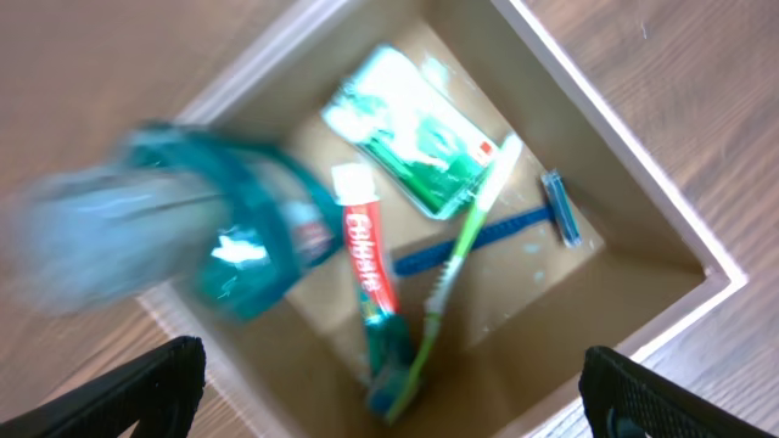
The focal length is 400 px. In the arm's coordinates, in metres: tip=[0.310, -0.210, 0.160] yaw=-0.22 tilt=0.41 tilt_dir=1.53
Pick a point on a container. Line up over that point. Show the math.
Container: at (550, 299)
Going straight down, the gripper lands at: (407, 259)
Gap right in the image ≈ 0.090 m
Gap up in the image ≈ -0.023 m
Image right, in the arm's axes = (cos(yaw), sin(yaw)) = (cos(-0.22), sin(-0.22)) = (0.976, -0.218)
Image up, in the arm's axes = (-sin(yaw), cos(yaw)) = (0.218, 0.976)
Move = gap right * image right + gap up * image up = 0.090 * (0.976, -0.218) + (-0.023) * (0.218, 0.976) = (0.083, -0.042) m
Target = tip + move = (0.310, -0.210) + (0.083, -0.042) = (0.393, -0.252) m
Length of the move = sqrt(0.083^2 + (-0.042)^2) = 0.093 m
Lined up before moving (within 0.02 m)? 0.093 >= 0.02, so no
